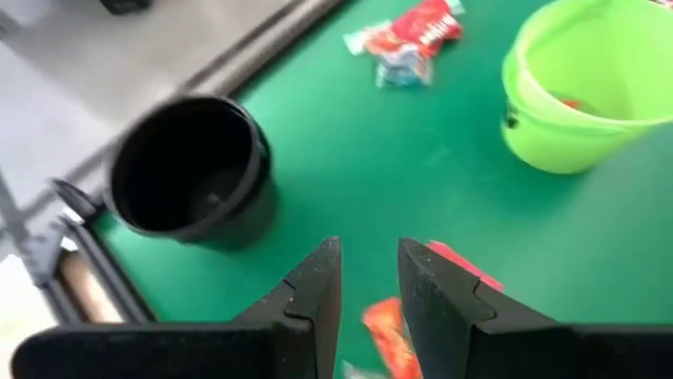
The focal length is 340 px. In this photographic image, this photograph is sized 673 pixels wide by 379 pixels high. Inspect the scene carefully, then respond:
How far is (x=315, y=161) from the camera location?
0.42 m

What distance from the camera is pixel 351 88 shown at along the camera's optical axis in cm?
45.7

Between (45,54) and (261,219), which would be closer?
(261,219)

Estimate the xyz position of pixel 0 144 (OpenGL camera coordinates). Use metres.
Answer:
(-1.743, 0.247, -1.735)

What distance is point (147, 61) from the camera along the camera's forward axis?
1.82 metres

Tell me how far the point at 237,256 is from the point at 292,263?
67 mm

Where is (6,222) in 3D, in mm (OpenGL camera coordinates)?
(-1495, -134, -1516)

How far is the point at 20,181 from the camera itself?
5.278 ft

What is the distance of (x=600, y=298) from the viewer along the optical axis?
0.31m

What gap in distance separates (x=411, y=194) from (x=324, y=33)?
0.29m

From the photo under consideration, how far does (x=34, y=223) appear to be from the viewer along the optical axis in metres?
1.49

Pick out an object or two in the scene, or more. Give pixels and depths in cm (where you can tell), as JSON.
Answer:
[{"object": "flat red packet", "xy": [467, 264]}, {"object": "orange-red wrapper", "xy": [387, 328], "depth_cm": 31.2}]

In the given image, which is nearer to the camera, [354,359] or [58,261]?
[354,359]

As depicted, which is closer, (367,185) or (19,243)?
(367,185)

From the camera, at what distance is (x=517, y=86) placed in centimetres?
30.9

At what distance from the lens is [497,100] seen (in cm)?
41.7

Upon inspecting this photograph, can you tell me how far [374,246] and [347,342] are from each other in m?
0.10

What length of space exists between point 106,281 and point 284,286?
0.40 metres
